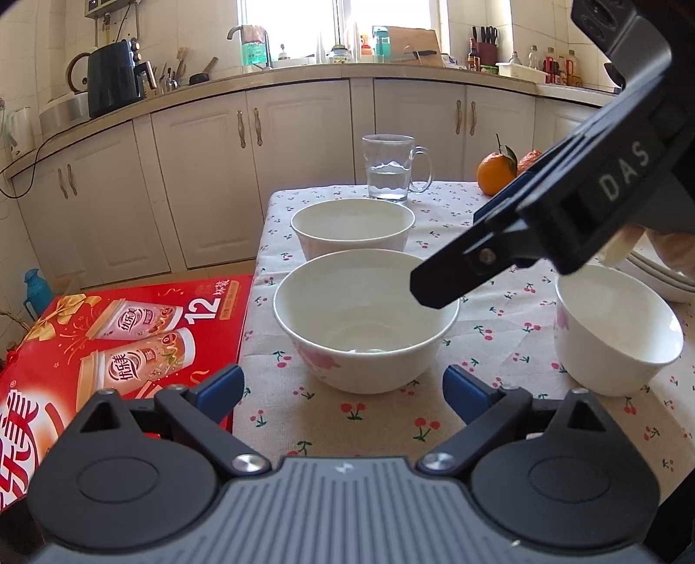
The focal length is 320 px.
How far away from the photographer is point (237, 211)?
1.18 meters

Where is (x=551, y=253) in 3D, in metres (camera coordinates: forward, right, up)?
(0.064, 0.049, 0.009)

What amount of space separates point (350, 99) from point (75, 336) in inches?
43.19

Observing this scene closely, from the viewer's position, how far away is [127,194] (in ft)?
3.41

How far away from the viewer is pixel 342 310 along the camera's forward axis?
0.741 ft

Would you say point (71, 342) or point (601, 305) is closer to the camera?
point (601, 305)

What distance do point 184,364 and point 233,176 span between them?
1.02 metres

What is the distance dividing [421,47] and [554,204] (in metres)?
1.73

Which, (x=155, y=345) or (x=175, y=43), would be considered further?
(x=175, y=43)

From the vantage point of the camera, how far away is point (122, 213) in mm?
1075

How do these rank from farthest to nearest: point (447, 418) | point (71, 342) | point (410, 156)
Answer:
point (410, 156)
point (71, 342)
point (447, 418)

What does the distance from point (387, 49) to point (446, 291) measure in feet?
4.59

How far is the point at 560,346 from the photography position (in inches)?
6.90

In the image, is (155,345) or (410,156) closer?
(155,345)

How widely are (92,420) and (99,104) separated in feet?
4.49

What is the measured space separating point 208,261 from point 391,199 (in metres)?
1.03

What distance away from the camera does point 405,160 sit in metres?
0.43

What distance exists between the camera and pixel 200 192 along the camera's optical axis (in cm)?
110.8

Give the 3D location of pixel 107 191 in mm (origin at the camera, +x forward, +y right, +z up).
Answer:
(1008, -960, 406)

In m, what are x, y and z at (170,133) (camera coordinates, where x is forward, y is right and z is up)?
(0.958, -0.634, 0.577)

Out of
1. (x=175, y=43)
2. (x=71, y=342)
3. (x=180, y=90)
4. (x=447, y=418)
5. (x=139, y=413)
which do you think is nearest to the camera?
(x=139, y=413)

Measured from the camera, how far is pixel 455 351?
21.5cm

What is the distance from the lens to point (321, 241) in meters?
0.24
